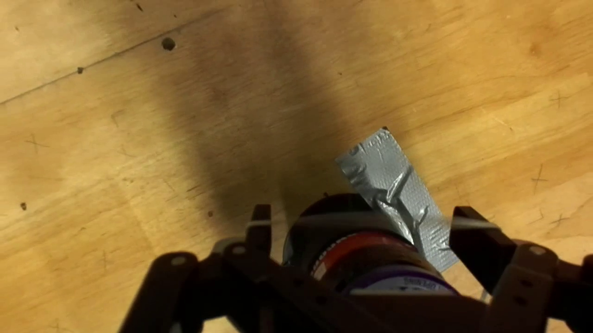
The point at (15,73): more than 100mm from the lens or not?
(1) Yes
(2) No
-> 1
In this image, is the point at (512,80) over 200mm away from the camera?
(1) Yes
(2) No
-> 1
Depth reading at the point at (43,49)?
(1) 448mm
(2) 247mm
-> 2
